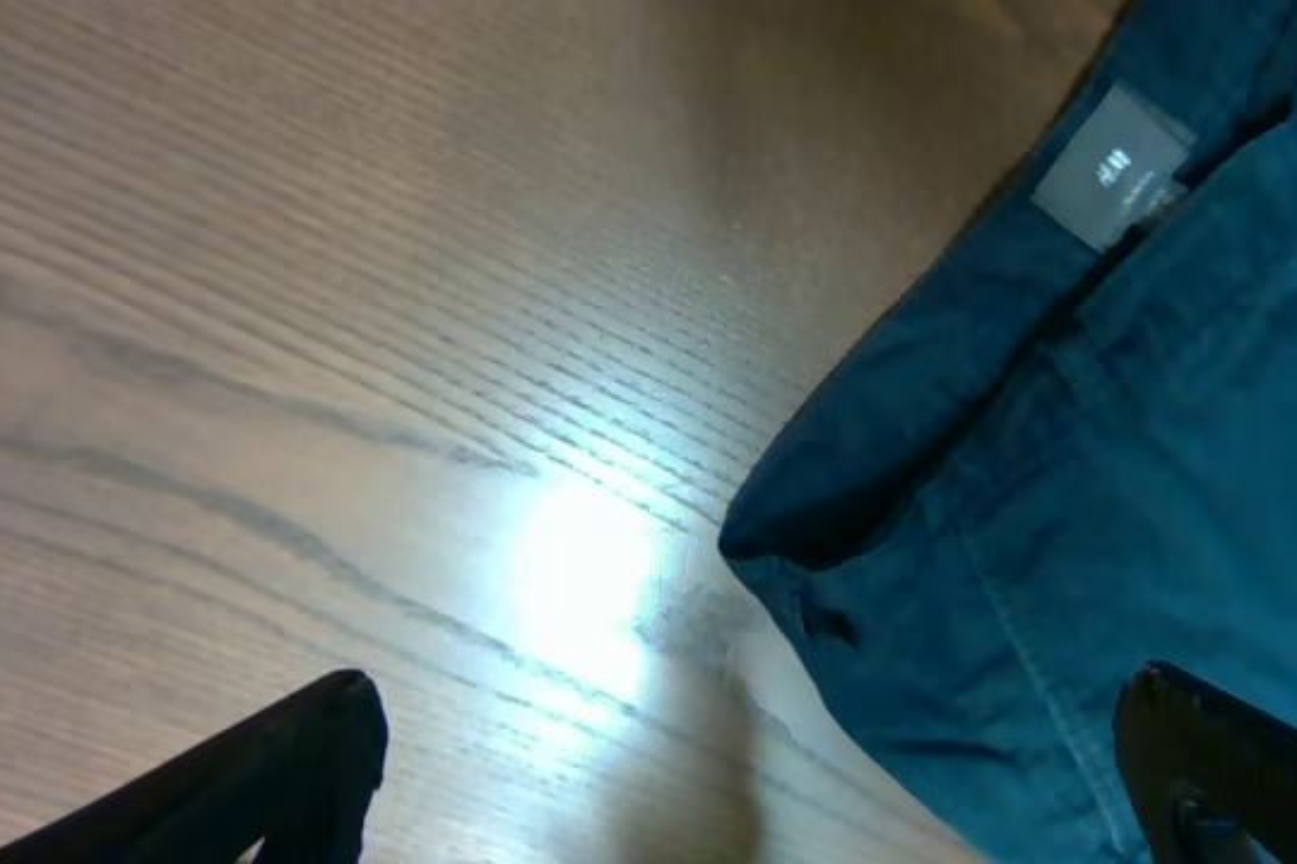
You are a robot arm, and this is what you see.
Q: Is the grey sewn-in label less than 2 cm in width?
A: no
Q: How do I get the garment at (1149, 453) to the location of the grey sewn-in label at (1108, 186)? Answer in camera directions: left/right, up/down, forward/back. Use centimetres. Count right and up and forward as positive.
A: [-2.4, +8.1, -2.3]
